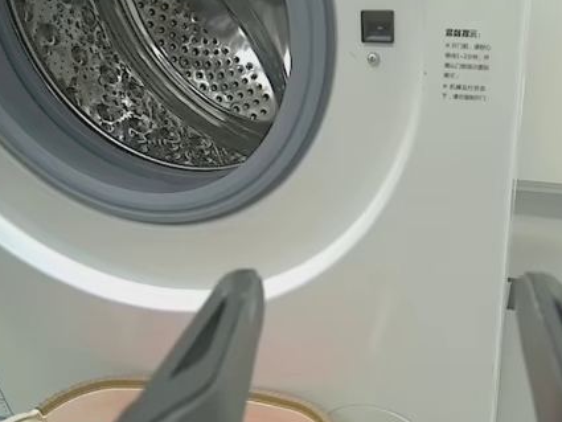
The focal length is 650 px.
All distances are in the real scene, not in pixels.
How far is it from point <394, 212> over to point <429, 20>? Roughly is fine. Use a full sentence.
=> A straight line from point <394, 212> to point <429, 20> would be 12 centimeters long.
How far is it from point <0, 40> over to point <0, 356>? Roughly is fine. Use a full sentence.
=> A straight line from point <0, 40> to point <0, 356> would be 27 centimeters long.
How far is it from point <485, 94> over to point <556, 27>? Roughly is fine. Use a full sentence.
=> A straight line from point <485, 94> to point <556, 27> would be 56 centimeters long.
distance from camera to point <485, 94>? Roughly is fine. Use a full sentence.
=> Point <485, 94> is at a depth of 35 centimeters.
Give me the range from the camera to point <0, 356>. Roughly is fine. Use a full sentence.
=> Point <0, 356> appears at a camera distance of 60 centimeters.
Relative to the camera, is point <429, 20> nearer than point <394, 212>?
=> yes
Checking: how far is point <0, 40> from my camera right now? Roughly is fine. Use a full sentence.
=> The distance from the camera to point <0, 40> comes out to 49 centimeters.
